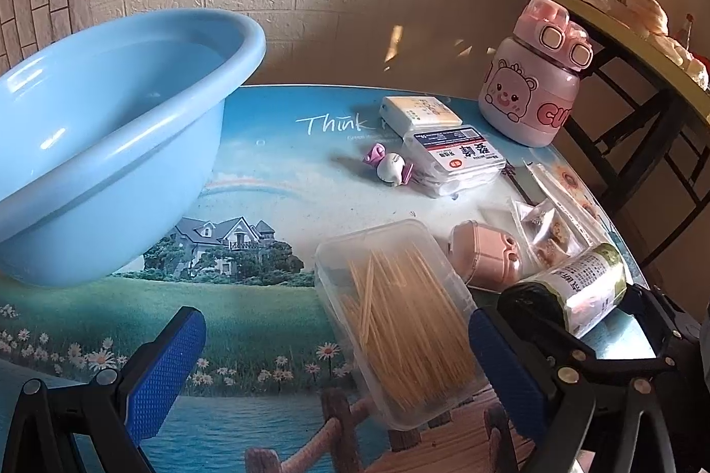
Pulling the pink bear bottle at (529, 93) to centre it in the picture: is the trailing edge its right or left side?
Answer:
right
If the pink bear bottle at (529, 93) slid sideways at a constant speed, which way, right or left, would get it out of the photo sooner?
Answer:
right
